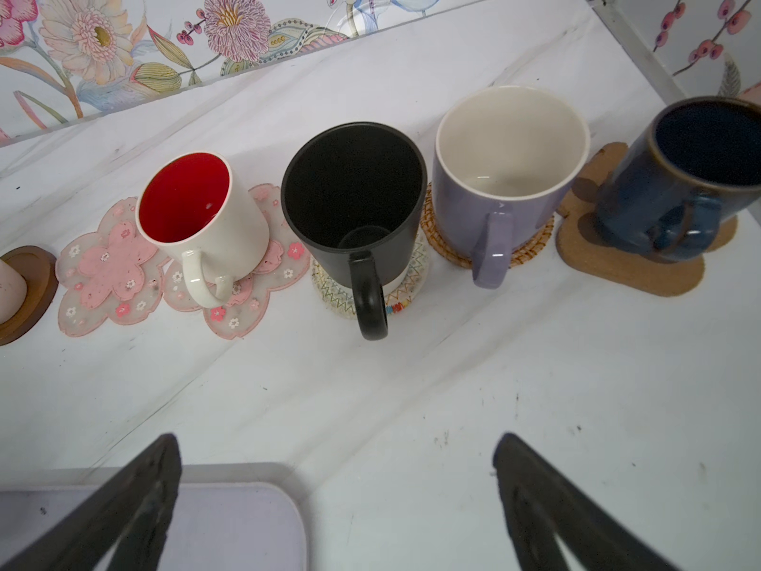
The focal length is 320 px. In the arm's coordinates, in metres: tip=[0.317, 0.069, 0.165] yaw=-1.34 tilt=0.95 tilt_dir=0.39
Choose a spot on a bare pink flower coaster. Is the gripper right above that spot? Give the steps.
Bare pink flower coaster: pixel (109, 264)
Where the gripper would land: (377, 444)
Error right in the picture ≈ -0.282 m
Error up in the picture ≈ 0.166 m
Picture right, in the arm's axes = (cos(yaw), sin(yaw)) = (cos(-1.34), sin(-1.34)) = (0.229, -0.973)
Picture up, in the arm's axes = (-sin(yaw), cos(yaw)) = (0.973, 0.229)
Move = error right · picture right + error up · picture up = -0.282 · (0.229, -0.973) + 0.166 · (0.973, 0.229) = (0.097, 0.312) m
Target = tip + move = (0.317, 0.069) + (0.097, 0.312) = (0.414, 0.381) m
Length of the move = √(0.097² + 0.312²) = 0.327 m
Lined up (within 0.02 m)? 0.327 ≥ 0.02, so no
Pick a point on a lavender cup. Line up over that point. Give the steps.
Lavender cup: pixel (512, 141)
Where the gripper would land: (377, 444)
Error right in the picture ≈ 0.120 m
Error up in the picture ≈ 0.191 m
Picture right, in the arm's axes = (cos(yaw), sin(yaw)) = (cos(-1.34), sin(-1.34)) = (0.229, -0.973)
Picture up, in the arm's axes = (-sin(yaw), cos(yaw)) = (0.973, 0.229)
Move = error right · picture right + error up · picture up = 0.120 · (0.229, -0.973) + 0.191 · (0.973, 0.229) = (0.213, -0.073) m
Target = tip + move = (0.317, 0.069) + (0.213, -0.073) = (0.530, -0.004) m
Length of the move = √(0.213² + (-0.073)²) = 0.225 m
Lined up before the move (within 0.02 m)? 0.225 ≥ 0.02, so no
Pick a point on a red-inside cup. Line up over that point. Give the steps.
Red-inside cup: pixel (185, 193)
Where the gripper would land: (377, 444)
Error right in the picture ≈ -0.155 m
Error up in the picture ≈ 0.190 m
Picture right, in the arm's axes = (cos(yaw), sin(yaw)) = (cos(-1.34), sin(-1.34)) = (0.229, -0.973)
Picture up, in the arm's axes = (-sin(yaw), cos(yaw)) = (0.973, 0.229)
Move = error right · picture right + error up · picture up = -0.155 · (0.229, -0.973) + 0.190 · (0.973, 0.229) = (0.149, 0.194) m
Target = tip + move = (0.317, 0.069) + (0.149, 0.194) = (0.466, 0.263) m
Length of the move = √(0.149² + 0.194²) = 0.245 m
Lined up before the move (within 0.02 m)? 0.245 ≥ 0.02, so no
